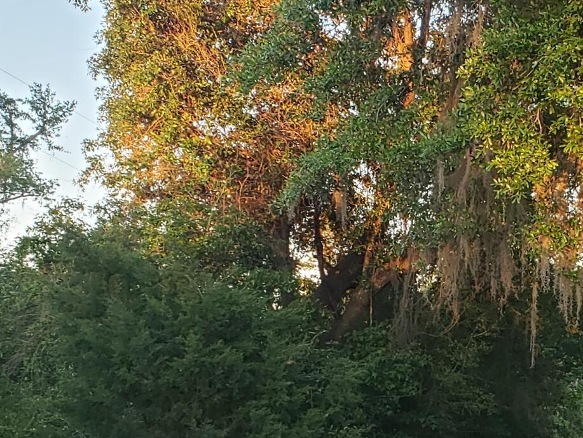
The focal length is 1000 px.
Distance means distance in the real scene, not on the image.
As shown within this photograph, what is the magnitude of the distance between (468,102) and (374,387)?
6.10 metres

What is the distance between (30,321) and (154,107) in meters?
3.85

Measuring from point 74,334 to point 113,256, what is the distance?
1.36 meters

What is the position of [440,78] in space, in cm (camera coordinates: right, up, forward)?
(190, 178, 1280)

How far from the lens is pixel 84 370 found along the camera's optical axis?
13215mm

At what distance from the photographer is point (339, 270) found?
678 inches

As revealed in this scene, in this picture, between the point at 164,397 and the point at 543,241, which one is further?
the point at 164,397

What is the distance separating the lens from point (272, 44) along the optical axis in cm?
1279

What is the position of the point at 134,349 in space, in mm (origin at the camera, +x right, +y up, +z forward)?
(-1825, -1605, 12769)

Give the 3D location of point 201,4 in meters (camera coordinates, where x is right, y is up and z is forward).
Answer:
(-1.25, 3.23, 16.35)

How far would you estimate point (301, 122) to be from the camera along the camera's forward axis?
610 inches

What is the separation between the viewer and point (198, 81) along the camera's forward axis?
16177 mm

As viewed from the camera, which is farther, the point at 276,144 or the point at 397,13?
the point at 276,144

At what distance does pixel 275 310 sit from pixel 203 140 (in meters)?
2.98

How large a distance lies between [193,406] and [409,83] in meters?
4.94

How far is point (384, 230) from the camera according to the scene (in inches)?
639

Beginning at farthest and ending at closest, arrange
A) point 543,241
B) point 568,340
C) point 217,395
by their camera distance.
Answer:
point 568,340
point 217,395
point 543,241

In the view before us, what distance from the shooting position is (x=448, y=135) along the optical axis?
11495mm

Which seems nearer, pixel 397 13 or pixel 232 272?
pixel 397 13

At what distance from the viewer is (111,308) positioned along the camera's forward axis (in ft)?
43.0

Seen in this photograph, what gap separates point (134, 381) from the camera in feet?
41.8

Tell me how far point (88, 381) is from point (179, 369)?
3.83ft

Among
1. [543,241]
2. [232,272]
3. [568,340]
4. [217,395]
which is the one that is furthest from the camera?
[568,340]
